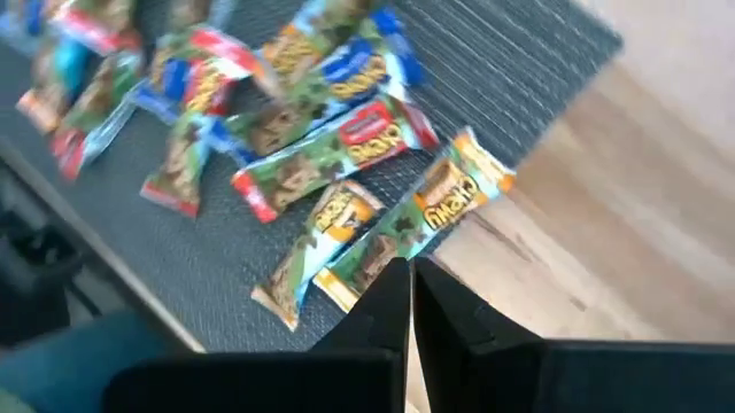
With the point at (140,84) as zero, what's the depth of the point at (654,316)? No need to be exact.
-6 cm.
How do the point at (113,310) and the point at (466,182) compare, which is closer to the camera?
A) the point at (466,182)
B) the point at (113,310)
A)
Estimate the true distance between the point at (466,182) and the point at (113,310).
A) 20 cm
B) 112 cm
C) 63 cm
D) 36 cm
D)
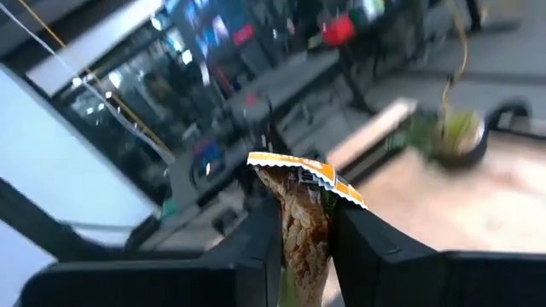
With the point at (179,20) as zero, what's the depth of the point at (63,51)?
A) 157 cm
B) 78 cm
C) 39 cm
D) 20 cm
A)
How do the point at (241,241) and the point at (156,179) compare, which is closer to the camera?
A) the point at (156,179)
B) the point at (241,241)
B)
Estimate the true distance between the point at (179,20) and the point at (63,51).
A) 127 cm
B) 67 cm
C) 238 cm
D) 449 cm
C)
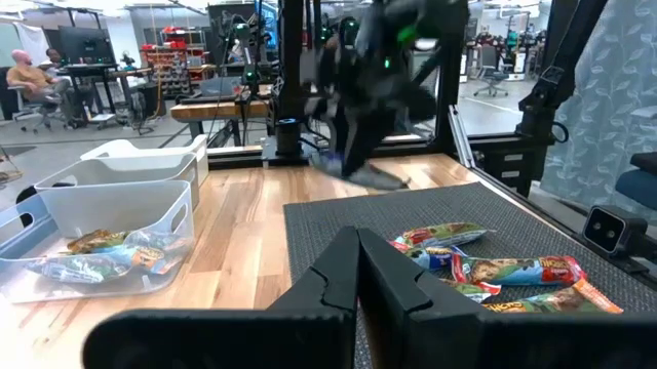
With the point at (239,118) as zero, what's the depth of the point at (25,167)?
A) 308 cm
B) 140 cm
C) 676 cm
B)
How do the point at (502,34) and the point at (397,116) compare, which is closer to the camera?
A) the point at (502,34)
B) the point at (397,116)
B)
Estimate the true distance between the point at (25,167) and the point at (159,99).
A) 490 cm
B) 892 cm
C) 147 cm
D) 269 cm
C)
